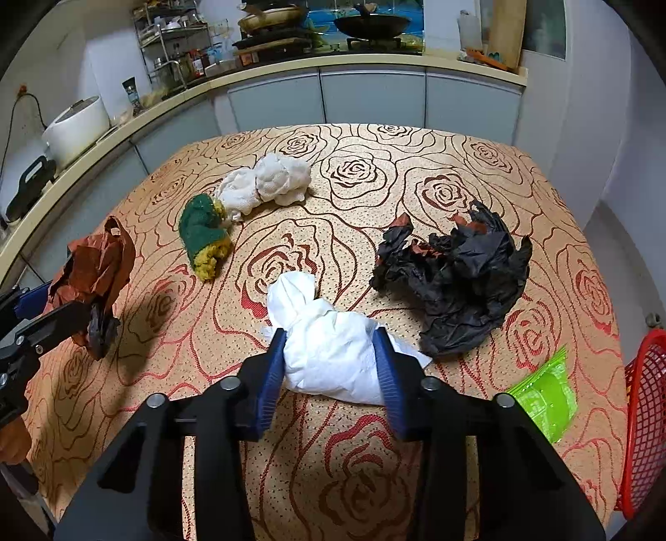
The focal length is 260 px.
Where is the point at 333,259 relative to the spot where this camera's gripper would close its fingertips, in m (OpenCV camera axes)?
(0.001, -0.046, 0.049)

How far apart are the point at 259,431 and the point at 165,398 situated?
0.109 feet

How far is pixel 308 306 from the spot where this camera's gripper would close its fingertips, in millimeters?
24

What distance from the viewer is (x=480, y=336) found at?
0.328 feet

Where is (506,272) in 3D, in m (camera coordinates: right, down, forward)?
(0.069, 0.000, 0.083)

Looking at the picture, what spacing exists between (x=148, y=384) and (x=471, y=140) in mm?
450

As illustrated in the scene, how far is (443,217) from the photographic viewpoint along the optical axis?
19.5 cm

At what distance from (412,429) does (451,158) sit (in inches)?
11.72

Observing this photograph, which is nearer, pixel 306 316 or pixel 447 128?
pixel 306 316

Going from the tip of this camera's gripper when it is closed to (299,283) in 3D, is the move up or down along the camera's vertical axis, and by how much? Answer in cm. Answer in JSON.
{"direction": "up", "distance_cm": 3.1}

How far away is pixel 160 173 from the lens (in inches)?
14.23

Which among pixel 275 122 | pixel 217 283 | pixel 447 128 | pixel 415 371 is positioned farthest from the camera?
pixel 275 122

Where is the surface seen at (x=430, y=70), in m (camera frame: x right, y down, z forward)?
(0.331, -0.674, 0.607)

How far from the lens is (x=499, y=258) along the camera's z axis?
82mm

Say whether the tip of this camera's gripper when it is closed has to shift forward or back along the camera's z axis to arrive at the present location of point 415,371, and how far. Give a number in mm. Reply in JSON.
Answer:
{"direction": "back", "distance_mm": 43}

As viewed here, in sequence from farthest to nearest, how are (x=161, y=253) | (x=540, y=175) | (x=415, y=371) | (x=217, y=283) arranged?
(x=540, y=175) → (x=161, y=253) → (x=217, y=283) → (x=415, y=371)

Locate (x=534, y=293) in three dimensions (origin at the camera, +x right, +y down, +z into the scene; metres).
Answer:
(0.144, 0.014, 0.139)

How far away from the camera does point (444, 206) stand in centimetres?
20.4

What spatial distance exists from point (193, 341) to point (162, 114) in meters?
0.79

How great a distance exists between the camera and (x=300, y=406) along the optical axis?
0.12 metres

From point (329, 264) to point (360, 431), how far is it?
0.359ft

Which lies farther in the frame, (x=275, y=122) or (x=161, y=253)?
(x=275, y=122)

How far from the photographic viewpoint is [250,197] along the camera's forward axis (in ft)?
0.68

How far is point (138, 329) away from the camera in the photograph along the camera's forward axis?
6.15 inches

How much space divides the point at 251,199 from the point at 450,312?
0.590ft

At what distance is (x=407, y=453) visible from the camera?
0.316ft

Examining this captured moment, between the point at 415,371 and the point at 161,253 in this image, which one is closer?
the point at 415,371
